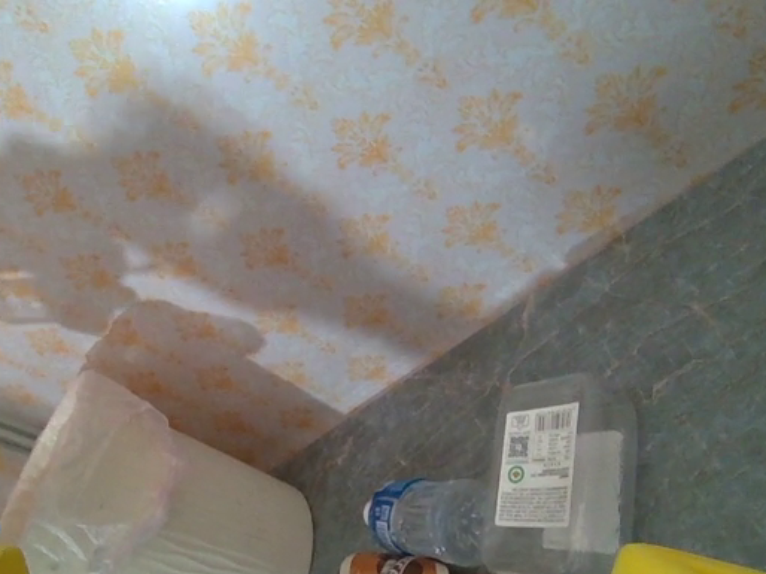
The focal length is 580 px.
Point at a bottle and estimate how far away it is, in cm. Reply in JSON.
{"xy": [419, 518], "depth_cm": 44.8}
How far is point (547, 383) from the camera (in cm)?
41.8
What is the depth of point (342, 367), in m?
0.670
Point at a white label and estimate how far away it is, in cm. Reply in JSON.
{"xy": [535, 491], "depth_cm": 39.0}
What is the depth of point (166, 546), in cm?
54.9
